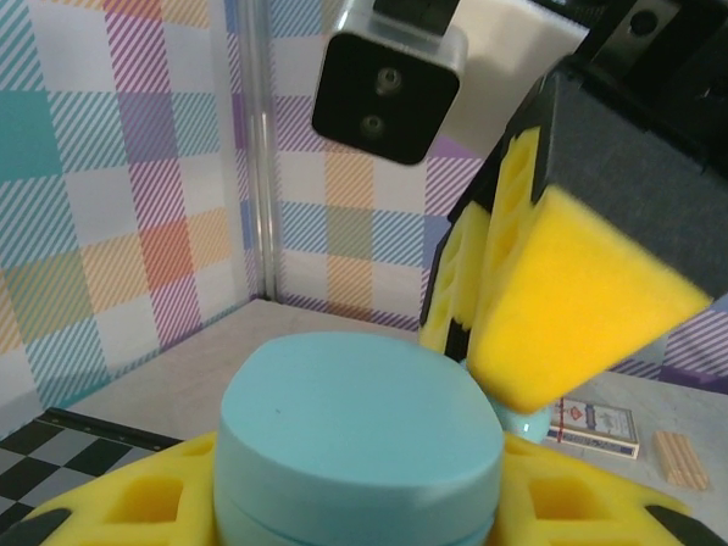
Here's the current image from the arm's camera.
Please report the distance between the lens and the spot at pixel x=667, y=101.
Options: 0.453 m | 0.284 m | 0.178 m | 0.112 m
0.112 m

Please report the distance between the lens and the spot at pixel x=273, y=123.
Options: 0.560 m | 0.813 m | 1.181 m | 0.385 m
0.813 m

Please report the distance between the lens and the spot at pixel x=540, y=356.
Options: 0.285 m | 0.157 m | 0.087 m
0.087 m

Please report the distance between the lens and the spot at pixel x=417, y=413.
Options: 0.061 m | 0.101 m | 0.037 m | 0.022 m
0.061 m

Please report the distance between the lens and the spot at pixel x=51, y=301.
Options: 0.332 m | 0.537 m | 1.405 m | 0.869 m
0.537 m

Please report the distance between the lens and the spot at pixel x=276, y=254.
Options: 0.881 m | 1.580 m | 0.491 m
0.881 m

